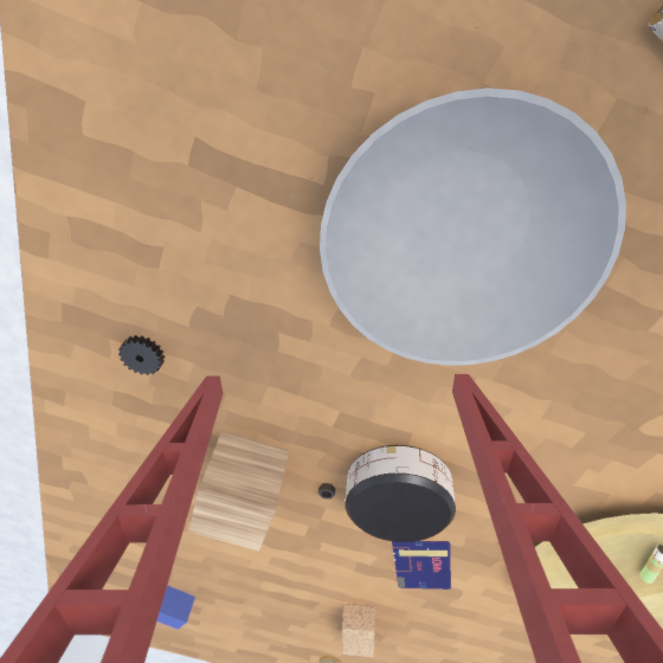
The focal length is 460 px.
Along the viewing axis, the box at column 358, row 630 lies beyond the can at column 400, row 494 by 15.3 cm.
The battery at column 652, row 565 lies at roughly 39.8 cm from the camera.
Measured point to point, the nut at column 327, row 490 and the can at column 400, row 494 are 7.7 cm apart.
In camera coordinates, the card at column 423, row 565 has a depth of 45.6 cm.
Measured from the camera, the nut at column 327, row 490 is 39.5 cm away.
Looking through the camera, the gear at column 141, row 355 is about 32.8 cm away.
